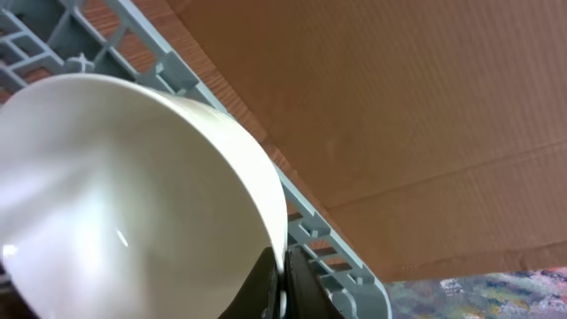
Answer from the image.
[request] Looking at this photo, what's the depth of the cardboard wall @ [425, 105]? In inches, please.
[reply] 13.3 inches.
[request] What is the Euclidean distance between the cardboard wall @ [425, 105] and the surface at [355, 64]? In inches, please.
[reply] 3.8 inches.
[request] Depth reading at the surface at [355, 64]? In inches, please.
[reply] 13.2 inches.
[request] How much farther than the white bowl @ [124, 195] is the surface at [462, 140] from the camera? In inches, please.
[reply] 8.2 inches.
[request] Verify: the surface at [322, 151] has smaller depth from the camera than the surface at [99, 285].
[reply] No.
[request] nearer the camera? the surface at [188, 198] or the surface at [327, 35]
[reply] The surface at [188, 198].
[request] How far off is the surface at [378, 12] from whoever took this picture? In inches, please.
[reply] 11.7 inches.
